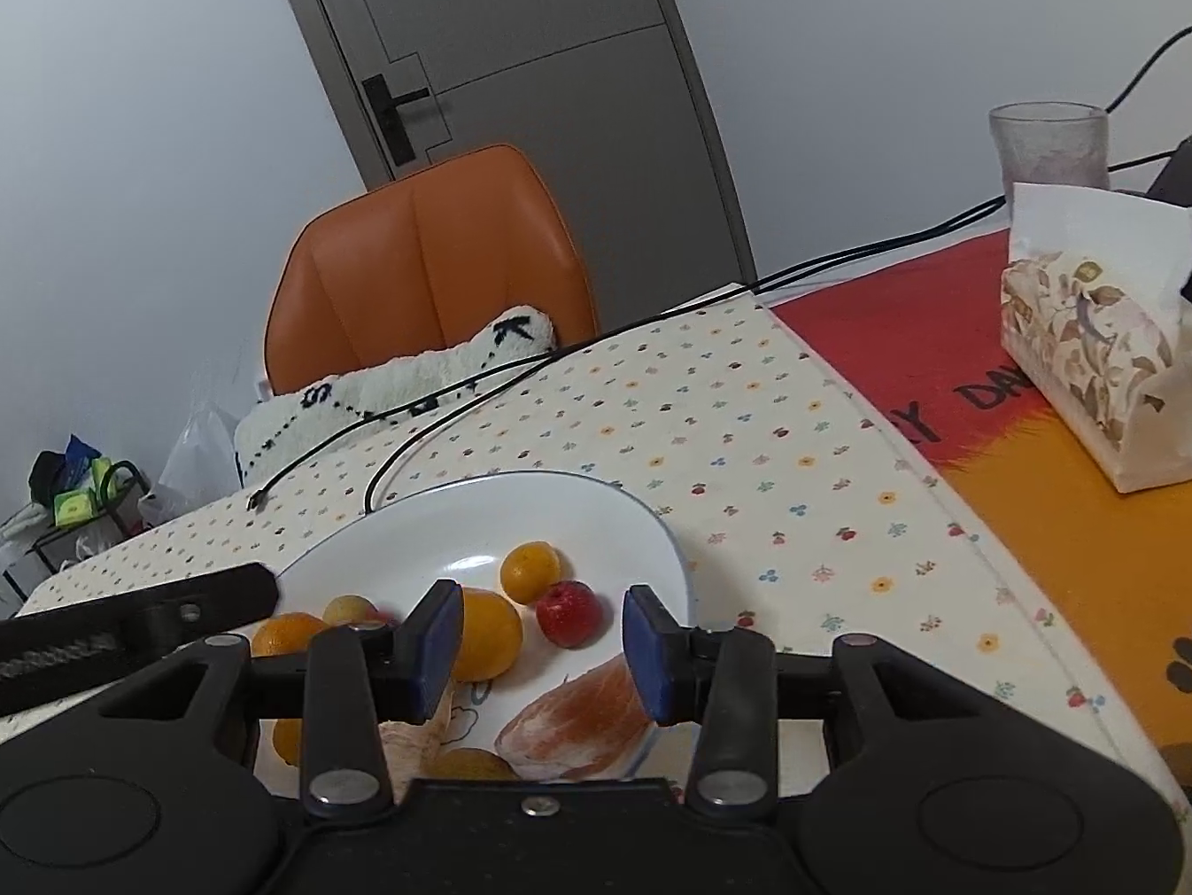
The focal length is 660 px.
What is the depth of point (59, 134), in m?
1.290
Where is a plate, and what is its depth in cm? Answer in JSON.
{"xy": [455, 532], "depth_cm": 29.7}
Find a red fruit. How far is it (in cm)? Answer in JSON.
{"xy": [568, 611], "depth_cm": 23.0}
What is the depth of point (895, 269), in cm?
42.3
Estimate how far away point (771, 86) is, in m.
1.145
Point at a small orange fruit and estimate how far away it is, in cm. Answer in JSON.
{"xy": [278, 743], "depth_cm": 21.3}
